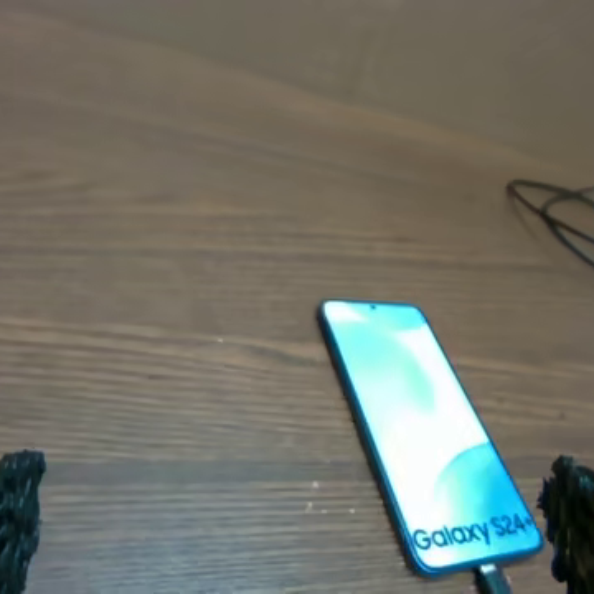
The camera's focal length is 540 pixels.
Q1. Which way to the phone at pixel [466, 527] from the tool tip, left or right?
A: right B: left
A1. A

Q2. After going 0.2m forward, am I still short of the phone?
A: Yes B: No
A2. B

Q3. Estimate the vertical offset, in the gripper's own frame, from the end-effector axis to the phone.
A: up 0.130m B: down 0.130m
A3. B

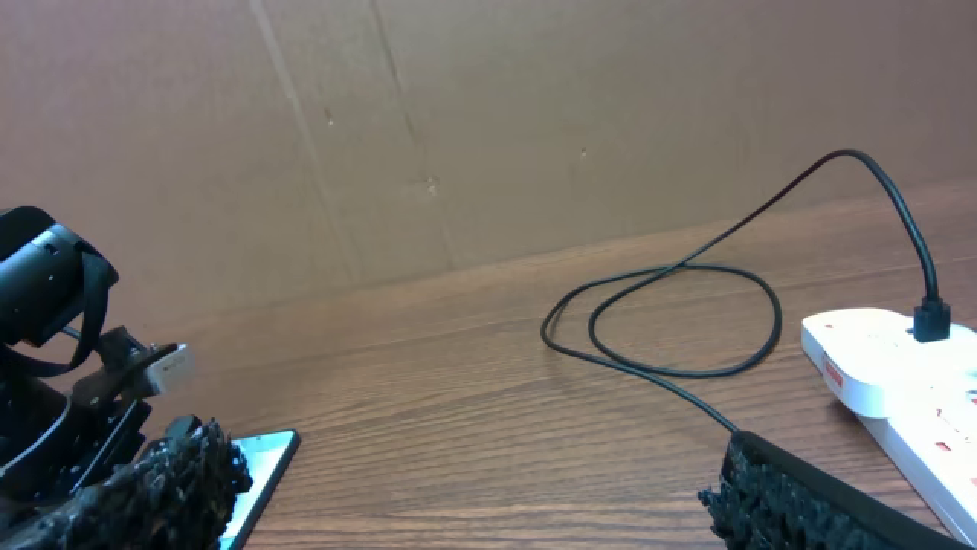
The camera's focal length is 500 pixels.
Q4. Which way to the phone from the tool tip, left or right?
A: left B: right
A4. A

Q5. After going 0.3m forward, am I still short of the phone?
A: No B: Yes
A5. A

